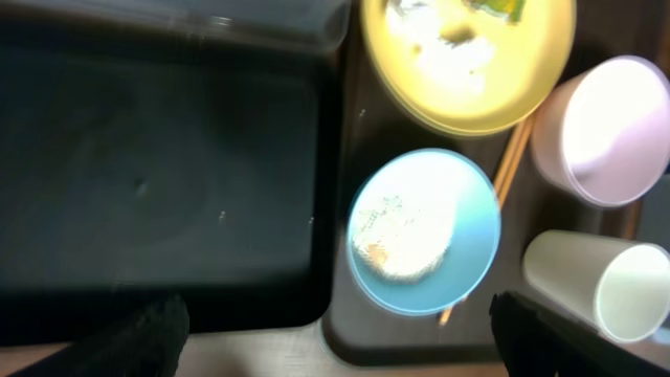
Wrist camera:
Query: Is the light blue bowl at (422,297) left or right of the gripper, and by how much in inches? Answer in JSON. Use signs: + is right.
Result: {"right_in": 2.7}
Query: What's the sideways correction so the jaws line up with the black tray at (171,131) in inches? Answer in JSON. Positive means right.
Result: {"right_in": -4.6}
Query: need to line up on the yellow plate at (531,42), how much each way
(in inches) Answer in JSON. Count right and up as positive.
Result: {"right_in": 6.6, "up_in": 2.3}
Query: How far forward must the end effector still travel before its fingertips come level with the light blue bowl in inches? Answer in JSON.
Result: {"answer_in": 5.2}
